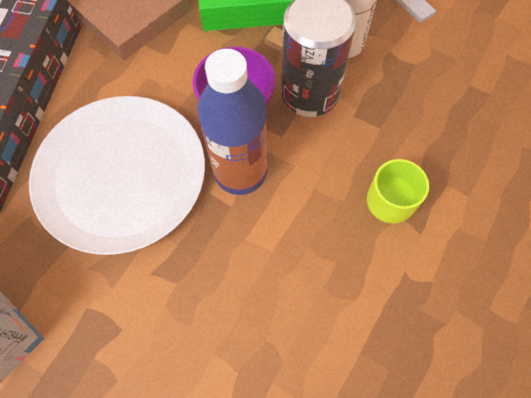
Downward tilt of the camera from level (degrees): 68 deg
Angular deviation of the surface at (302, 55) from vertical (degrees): 0 deg
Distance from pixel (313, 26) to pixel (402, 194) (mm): 189 millimetres
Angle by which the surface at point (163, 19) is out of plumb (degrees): 1 deg
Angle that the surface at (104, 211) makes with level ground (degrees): 0 deg
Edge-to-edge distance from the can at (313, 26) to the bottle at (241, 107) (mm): 62 millimetres
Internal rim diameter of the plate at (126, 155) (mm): 178 millimetres
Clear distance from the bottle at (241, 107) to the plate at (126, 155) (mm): 8 millimetres
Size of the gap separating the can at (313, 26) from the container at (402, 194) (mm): 95 millimetres
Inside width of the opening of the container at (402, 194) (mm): 47 millimetres
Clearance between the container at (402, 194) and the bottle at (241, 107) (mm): 107 millimetres
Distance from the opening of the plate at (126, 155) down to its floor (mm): 13 millimetres
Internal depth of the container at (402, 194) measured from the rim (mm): 35 millimetres
